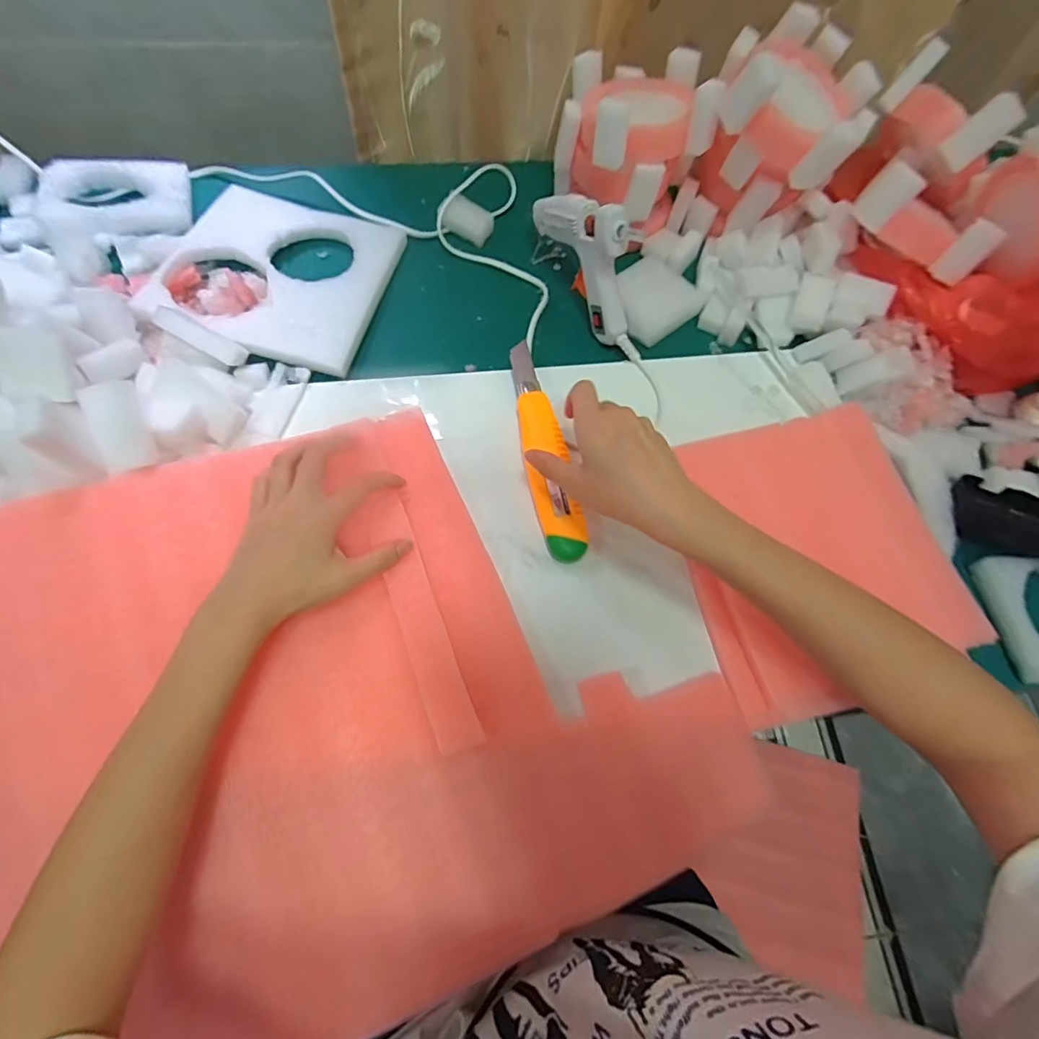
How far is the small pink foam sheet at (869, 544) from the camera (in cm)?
38.3
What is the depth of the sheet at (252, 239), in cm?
45.9
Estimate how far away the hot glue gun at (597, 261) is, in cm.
43.7
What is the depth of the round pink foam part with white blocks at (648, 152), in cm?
46.5
